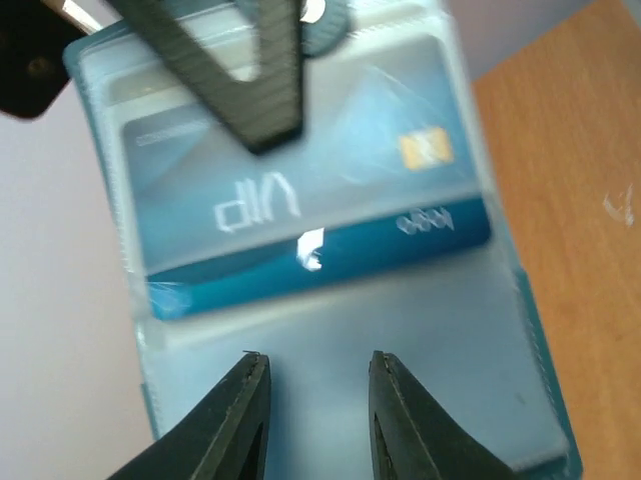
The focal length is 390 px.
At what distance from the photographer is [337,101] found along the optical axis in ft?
0.311

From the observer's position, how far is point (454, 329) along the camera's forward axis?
9.4 centimetres

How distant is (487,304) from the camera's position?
9.4cm

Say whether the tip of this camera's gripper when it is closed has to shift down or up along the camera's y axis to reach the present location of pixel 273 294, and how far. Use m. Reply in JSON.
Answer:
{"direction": "up", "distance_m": 0.020}

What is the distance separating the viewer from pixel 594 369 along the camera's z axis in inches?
12.39

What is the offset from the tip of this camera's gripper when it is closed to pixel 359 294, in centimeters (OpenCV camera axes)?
(0.9, -2.0, -0.2)

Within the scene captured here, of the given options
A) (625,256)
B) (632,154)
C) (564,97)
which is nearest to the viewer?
(625,256)

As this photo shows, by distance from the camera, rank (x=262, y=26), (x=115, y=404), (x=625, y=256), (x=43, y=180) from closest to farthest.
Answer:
(x=262, y=26) < (x=625, y=256) < (x=115, y=404) < (x=43, y=180)

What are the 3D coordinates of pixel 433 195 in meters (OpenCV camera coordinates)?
(0.027, -0.010, 0.090)

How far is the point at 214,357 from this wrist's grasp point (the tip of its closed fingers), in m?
0.026

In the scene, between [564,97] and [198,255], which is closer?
[198,255]

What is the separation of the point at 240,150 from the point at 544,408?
0.096 m

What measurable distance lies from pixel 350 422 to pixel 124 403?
0.613 metres

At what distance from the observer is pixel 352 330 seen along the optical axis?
0.094m

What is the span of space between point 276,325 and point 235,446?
1.42 inches

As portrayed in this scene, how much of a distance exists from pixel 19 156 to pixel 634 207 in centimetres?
81.2

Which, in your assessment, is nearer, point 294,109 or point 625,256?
point 294,109

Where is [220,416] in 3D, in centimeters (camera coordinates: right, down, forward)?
(-1.6, 3.0, 6.5)

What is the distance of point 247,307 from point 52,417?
0.594 meters

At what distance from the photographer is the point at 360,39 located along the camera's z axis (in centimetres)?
9.5

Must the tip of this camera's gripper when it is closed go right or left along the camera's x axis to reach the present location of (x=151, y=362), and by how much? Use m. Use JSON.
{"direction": "left", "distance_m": 0.042}

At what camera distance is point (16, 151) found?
0.616 m

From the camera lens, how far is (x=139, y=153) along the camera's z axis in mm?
105

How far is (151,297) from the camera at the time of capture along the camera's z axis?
0.326 ft

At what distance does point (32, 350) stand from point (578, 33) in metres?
0.870

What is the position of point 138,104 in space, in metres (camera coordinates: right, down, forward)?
(-0.048, -0.036, 0.105)

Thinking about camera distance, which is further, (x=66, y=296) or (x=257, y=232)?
(x=66, y=296)
